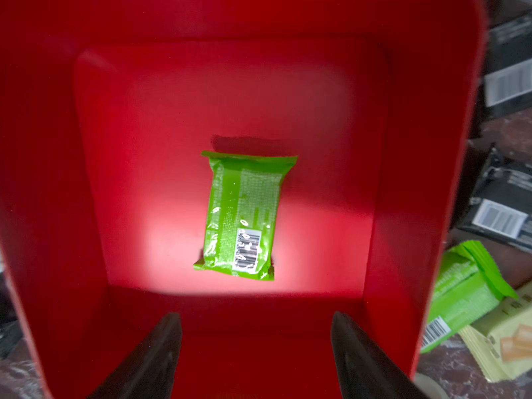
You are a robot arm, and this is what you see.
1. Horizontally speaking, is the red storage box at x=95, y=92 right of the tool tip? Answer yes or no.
No
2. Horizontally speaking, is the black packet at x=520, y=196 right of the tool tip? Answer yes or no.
Yes
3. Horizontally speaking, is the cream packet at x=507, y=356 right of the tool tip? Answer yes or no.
Yes
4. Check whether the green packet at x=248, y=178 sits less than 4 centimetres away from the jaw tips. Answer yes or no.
No
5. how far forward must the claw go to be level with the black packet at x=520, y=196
5.4 centimetres
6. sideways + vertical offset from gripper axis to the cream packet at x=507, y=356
17.4 centimetres to the right, 7.4 centimetres down
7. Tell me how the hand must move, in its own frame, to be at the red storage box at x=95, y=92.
9.5 centimetres to the left, 8.0 centimetres up, 8.0 centimetres forward
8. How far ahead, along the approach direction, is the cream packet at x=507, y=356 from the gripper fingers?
3.1 centimetres
